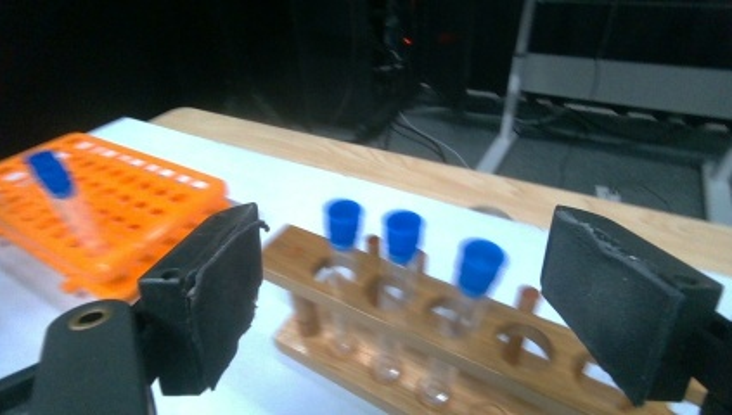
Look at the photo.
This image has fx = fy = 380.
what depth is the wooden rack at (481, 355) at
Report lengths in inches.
5.8 inches
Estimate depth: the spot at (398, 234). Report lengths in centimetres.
14.9 centimetres
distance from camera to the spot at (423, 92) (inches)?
84.4 inches
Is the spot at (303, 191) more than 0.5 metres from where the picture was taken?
nope
